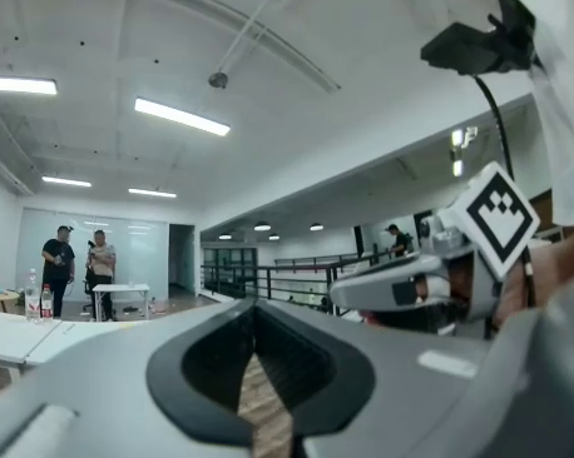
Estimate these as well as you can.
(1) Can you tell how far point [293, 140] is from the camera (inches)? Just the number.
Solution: 115.1
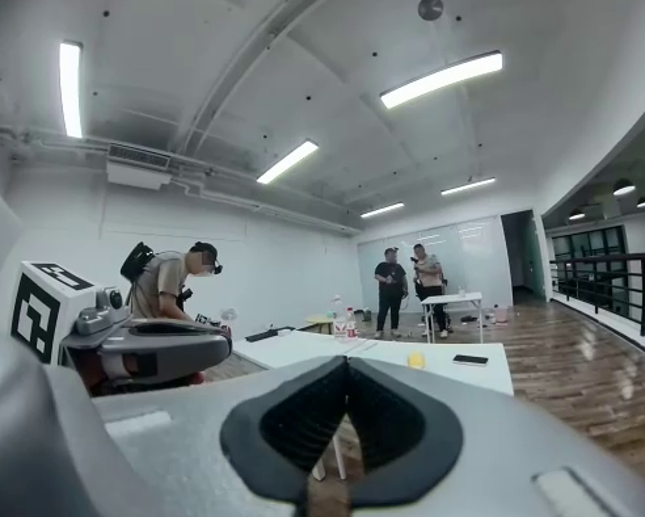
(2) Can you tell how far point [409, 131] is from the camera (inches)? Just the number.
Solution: 118.4
